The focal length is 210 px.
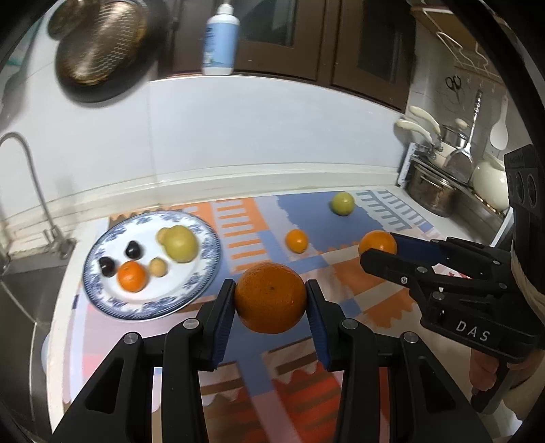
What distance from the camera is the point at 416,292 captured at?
98 millimetres

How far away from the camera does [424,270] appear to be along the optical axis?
0.328 feet

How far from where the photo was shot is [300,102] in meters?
0.367

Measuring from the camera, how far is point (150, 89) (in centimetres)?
25.1

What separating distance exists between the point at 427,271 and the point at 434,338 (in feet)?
0.673

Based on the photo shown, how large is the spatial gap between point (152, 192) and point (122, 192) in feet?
0.216

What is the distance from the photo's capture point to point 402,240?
0.152 metres

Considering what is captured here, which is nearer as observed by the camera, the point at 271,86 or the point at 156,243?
the point at 156,243

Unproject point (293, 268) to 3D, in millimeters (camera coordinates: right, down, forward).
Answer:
(32, 51, 287)

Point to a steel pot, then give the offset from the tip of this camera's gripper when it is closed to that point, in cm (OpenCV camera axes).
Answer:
[431, 194], offset (48.1, -14.5, 35.3)

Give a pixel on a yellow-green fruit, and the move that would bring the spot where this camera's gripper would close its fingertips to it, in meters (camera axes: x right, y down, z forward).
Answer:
[179,244], offset (-0.115, -0.019, 0.118)

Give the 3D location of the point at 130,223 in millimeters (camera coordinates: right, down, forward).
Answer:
(-244, -14, 308)

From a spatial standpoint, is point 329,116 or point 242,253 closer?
point 242,253

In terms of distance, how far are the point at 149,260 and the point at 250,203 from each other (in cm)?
21.9

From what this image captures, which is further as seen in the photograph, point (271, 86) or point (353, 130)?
point (353, 130)

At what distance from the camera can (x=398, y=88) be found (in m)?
0.472

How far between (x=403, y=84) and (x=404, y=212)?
455 millimetres

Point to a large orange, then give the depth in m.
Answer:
[270,297], 0.101 m

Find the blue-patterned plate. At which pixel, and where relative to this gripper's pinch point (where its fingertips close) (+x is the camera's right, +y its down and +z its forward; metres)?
(204, 272), offset (-0.082, 0.017, 0.119)

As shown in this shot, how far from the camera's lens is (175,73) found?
29.5 centimetres

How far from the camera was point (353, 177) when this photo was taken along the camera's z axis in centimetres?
52.8
